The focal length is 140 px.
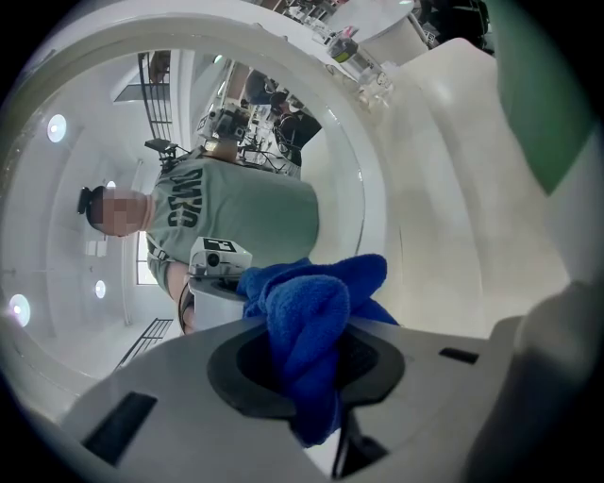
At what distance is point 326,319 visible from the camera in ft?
0.226

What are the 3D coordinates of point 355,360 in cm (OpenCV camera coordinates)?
(2.8, 6.4, 6.0)

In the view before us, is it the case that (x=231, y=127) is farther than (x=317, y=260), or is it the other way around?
(x=317, y=260)

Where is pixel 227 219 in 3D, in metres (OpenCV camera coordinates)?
(-0.244, -0.072, 0.439)

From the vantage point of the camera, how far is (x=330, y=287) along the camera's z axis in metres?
0.073

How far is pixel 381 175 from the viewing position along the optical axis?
0.584 feet

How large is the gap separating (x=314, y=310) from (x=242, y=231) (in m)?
0.452

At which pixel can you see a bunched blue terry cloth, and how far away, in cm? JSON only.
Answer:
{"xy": [307, 310], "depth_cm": 6.9}

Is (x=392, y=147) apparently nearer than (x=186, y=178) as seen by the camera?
Yes

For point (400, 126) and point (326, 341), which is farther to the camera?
point (400, 126)

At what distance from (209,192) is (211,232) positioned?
136 millimetres

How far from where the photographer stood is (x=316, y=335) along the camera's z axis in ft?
0.213

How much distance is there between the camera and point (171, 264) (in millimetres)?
412

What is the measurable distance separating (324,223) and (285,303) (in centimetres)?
49.0

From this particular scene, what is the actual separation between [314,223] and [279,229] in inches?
5.80

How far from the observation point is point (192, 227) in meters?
0.397

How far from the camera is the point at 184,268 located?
417 millimetres

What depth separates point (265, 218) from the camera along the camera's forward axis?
493mm
